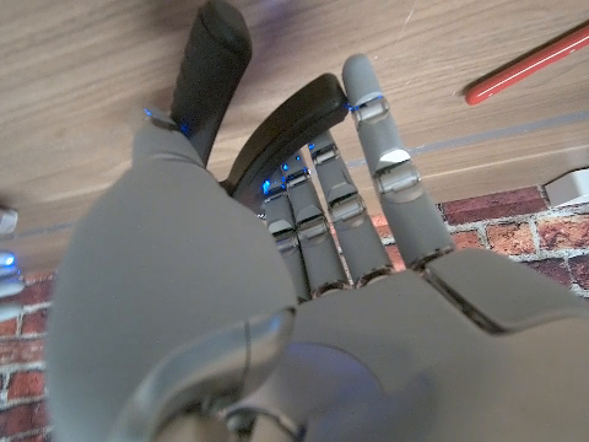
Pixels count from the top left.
Now find how far the surface at [517, 242] is from the surface at [584, 47]. Answer in a sentence.
The distance separating the surface at [584, 47] and the surface at [517, 242] is roughly 413 millimeters.
Which is farther out, the surface at [53, 233] or the surface at [517, 242]? Answer in a sentence.
Of the surface at [53, 233] and the surface at [517, 242], the more remote from the camera is the surface at [517, 242].
How far is the surface at [584, 47] from where the picture was taken? Answer in a sentence.
The surface at [584, 47] appears at a camera distance of 219 millimeters.
I need the actual distance from the surface at [578, 267] to the surface at [268, 44], not the on-screen one. Answer in a sentence.
Going straight from the surface at [578, 267] to the surface at [268, 44] covers 669 millimeters.
Find the real distance, not the image one, between the surface at [39, 329] and the surface at [53, 233]. Answer in a sentence.
The surface at [39, 329] and the surface at [53, 233] sit about 450 millimeters from each other.
